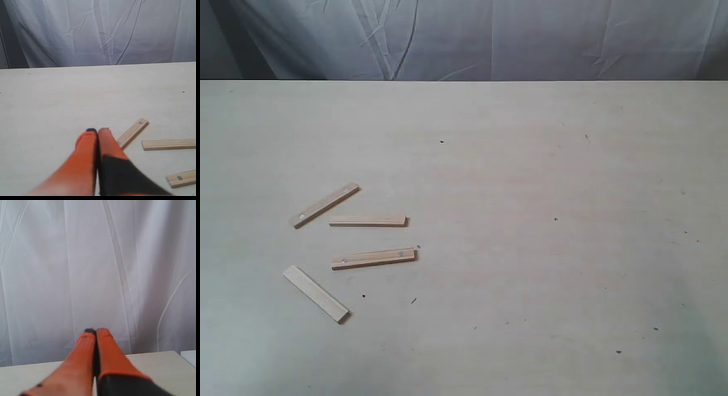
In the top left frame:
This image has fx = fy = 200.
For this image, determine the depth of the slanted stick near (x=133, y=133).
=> Maybe 16.1 inches.
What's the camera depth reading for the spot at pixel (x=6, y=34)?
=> The camera is 37.9 inches from the spot at pixel (x=6, y=34).
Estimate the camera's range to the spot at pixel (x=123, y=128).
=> Depth: 16.7 inches.
